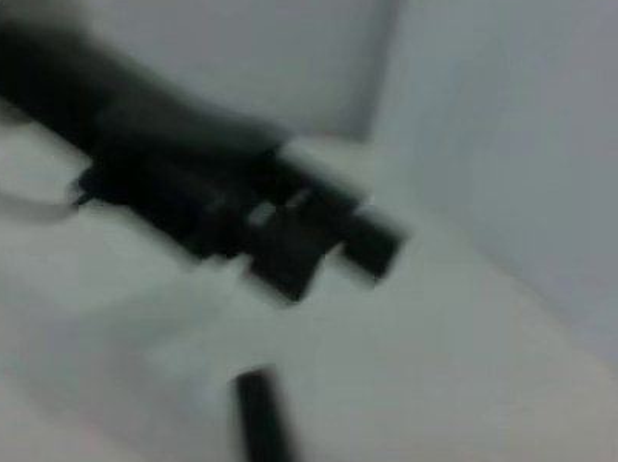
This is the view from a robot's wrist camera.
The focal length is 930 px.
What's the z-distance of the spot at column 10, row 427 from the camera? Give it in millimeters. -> 413mm.
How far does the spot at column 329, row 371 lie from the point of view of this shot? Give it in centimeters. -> 50.0cm.
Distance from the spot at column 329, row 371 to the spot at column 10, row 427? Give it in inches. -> 6.6in.
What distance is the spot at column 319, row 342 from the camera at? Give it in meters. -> 0.523m.
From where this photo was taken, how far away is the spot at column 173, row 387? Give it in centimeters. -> 46.2cm.
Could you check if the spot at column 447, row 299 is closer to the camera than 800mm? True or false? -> True.
